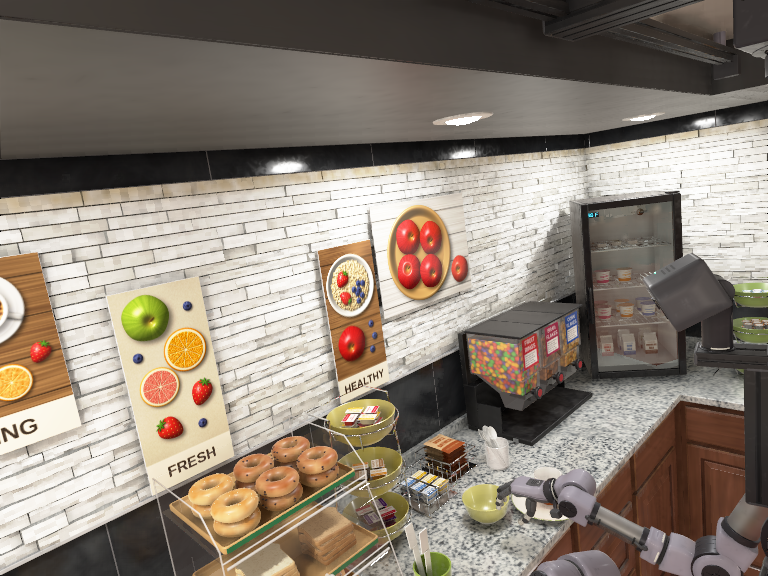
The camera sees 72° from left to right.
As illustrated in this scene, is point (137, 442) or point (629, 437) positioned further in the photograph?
point (629, 437)

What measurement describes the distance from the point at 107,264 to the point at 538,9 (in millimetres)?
1055

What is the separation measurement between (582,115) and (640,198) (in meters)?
0.633

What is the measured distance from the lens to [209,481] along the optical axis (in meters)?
1.204

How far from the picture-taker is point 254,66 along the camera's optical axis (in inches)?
25.70

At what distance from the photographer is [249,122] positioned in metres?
1.057

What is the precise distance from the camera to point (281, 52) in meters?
0.609

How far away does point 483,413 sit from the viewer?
2114mm

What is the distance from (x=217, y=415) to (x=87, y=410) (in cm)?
31.8

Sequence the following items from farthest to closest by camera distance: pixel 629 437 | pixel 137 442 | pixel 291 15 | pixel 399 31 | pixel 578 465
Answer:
pixel 629 437, pixel 578 465, pixel 137 442, pixel 399 31, pixel 291 15

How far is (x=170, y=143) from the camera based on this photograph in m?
1.193

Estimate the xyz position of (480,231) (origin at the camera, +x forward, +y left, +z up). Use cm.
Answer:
(225.8, -41.6, 24.3)

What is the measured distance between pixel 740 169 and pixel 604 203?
0.726 metres

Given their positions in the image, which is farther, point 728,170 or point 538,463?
point 728,170

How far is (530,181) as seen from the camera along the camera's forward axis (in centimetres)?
255.0

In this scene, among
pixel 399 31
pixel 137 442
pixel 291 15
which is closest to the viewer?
pixel 291 15

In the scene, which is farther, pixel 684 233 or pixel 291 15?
pixel 684 233

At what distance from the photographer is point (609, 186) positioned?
2889 millimetres

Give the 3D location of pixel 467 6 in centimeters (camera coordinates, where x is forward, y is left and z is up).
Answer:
(83.1, -13.2, 44.6)

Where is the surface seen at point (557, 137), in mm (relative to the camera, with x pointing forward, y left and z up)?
(2725, -902, 783)

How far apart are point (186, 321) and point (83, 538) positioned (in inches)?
21.58

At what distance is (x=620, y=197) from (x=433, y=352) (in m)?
1.181

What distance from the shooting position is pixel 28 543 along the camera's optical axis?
1141 mm
